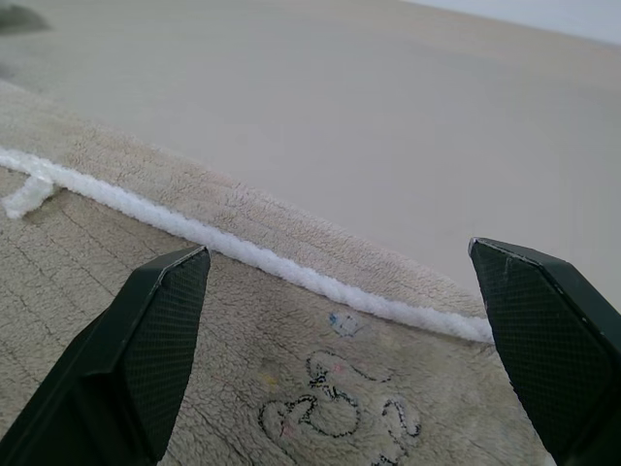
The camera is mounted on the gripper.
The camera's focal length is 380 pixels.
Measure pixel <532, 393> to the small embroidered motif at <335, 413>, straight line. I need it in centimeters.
6.3 cm.
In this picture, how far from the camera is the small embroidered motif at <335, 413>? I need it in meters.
0.121 m.
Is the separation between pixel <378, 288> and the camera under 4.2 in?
No.
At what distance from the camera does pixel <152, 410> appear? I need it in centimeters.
6.7 cm.
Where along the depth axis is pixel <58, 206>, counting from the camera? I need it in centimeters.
17.9 cm.
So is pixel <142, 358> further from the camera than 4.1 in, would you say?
No.
